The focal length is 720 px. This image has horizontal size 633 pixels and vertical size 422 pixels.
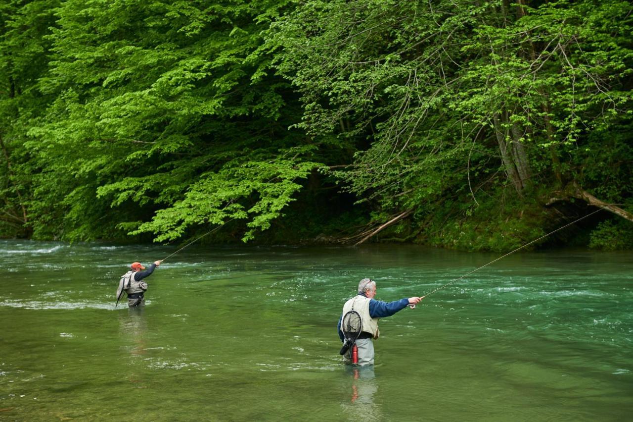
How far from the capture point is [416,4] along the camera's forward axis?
16.9m

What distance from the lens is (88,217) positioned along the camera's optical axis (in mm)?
25797

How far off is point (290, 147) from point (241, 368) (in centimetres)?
1628

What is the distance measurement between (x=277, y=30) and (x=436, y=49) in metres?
5.98

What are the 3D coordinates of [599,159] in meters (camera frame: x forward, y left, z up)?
(18.94, -7.44, 1.36)

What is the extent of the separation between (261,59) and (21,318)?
542 inches

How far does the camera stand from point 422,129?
20141 mm

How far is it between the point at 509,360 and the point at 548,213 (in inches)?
483

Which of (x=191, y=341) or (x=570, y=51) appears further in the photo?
(x=570, y=51)

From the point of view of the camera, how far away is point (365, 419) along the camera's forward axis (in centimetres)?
607

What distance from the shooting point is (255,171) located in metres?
21.7

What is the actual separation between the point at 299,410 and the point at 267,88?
18.2m

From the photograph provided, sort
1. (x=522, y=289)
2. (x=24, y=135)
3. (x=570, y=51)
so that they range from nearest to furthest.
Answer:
(x=522, y=289), (x=570, y=51), (x=24, y=135)

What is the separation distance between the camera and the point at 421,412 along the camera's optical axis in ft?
20.5

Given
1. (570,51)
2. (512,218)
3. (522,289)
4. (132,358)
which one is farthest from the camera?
(512,218)

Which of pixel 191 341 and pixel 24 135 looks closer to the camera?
pixel 191 341

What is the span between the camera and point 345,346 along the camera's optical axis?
25.7ft

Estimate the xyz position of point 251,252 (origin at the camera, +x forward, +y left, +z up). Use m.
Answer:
(23.08, 2.07, -1.33)

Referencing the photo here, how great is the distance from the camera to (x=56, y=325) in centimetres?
1084

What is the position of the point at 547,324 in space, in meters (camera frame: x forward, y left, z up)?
(10.01, -3.22, -1.58)

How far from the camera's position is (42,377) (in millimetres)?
7594

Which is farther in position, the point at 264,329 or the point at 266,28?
the point at 266,28

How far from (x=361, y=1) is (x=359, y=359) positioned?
1163 centimetres
